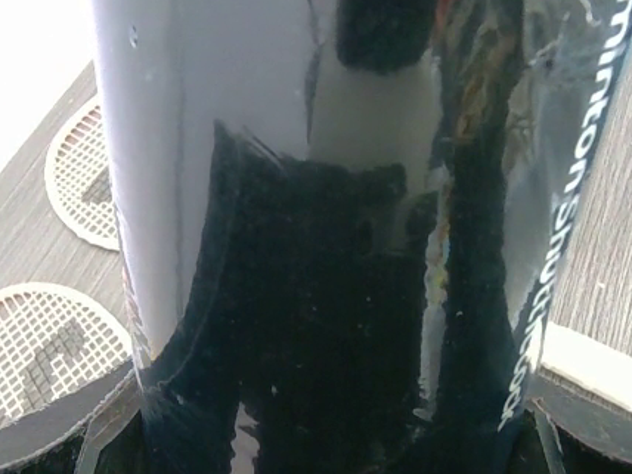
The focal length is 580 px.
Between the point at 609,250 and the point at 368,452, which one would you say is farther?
the point at 609,250

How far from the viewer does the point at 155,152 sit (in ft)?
0.21

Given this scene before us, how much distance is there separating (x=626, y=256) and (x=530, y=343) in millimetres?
324

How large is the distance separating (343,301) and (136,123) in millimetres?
29

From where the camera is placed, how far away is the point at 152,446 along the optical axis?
9.0cm

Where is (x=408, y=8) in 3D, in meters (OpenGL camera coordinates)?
(0.008, 0.020, -0.051)

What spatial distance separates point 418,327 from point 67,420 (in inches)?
2.34

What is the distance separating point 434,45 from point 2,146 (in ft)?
2.25

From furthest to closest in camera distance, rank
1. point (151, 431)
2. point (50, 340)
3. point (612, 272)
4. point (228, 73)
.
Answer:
point (50, 340) → point (612, 272) → point (151, 431) → point (228, 73)

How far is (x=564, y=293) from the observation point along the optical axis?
13.96 inches

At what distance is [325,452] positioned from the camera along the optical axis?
0.07 meters

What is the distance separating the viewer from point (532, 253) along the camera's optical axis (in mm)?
66

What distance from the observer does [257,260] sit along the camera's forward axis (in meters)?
0.06

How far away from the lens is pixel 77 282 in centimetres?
48.6

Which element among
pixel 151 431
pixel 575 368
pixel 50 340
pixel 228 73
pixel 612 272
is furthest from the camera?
pixel 50 340

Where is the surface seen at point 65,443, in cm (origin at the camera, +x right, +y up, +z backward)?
(-3.5, -2.9, -7.9)

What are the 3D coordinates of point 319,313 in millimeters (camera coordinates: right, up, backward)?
(0, -8, -63)

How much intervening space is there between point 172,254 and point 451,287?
32 mm

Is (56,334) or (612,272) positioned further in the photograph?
(56,334)

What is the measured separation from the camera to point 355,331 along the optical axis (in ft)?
0.21

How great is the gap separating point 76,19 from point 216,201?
0.73m

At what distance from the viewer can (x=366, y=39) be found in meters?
0.05

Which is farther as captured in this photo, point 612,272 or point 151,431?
point 612,272
